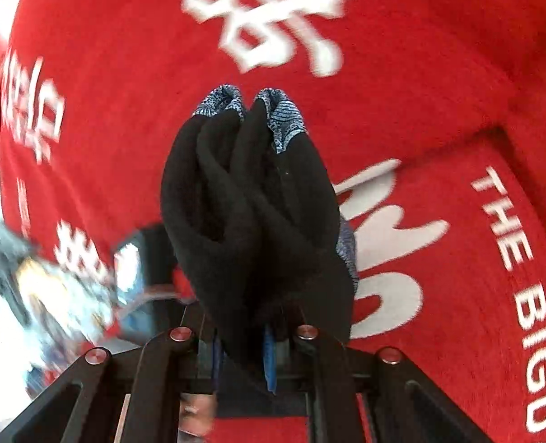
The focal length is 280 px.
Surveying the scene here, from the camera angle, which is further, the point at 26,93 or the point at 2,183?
the point at 2,183

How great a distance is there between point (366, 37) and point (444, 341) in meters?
0.28

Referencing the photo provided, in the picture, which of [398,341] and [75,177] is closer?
[398,341]

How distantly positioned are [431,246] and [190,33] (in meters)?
0.34

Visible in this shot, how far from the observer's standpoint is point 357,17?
20.9 centimetres

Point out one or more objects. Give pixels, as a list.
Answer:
- pants [252, 218]

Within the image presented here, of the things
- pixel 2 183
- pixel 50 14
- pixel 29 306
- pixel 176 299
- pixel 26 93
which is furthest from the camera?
pixel 29 306

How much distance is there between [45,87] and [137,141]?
9.15 inches

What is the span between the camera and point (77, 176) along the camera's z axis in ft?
1.43

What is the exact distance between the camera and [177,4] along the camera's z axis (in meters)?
0.23

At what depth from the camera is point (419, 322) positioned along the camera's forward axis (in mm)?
211

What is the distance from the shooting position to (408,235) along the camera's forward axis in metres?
0.26

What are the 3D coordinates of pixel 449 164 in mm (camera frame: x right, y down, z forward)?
(194, -59, 254)

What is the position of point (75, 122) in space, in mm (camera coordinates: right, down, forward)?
(-325, -164, 354)

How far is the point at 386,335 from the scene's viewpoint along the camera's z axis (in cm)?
22.7

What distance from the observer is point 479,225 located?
8.30 inches

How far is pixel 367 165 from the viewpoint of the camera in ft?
0.93

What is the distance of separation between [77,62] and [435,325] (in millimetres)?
547
